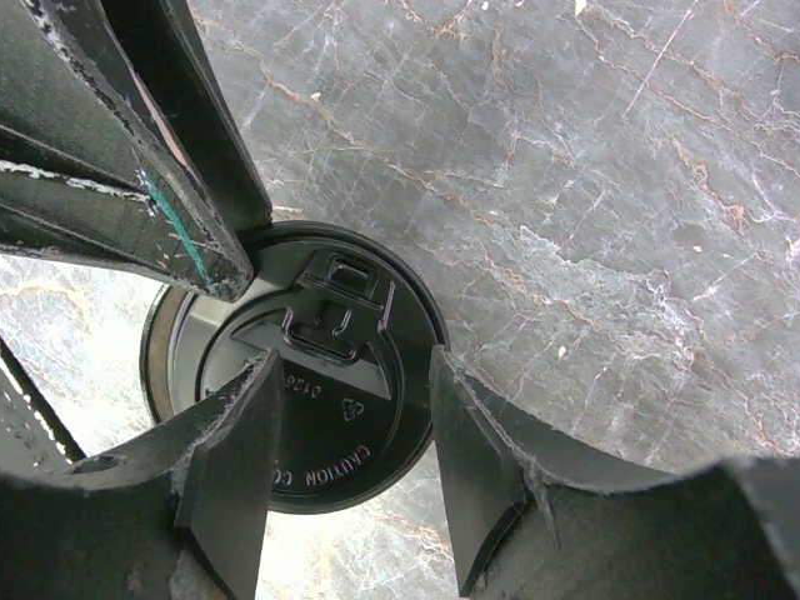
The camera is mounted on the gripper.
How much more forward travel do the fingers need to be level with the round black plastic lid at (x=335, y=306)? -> Approximately 1.6 centimetres.
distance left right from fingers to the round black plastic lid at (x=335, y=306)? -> Left by 0.6 centimetres.
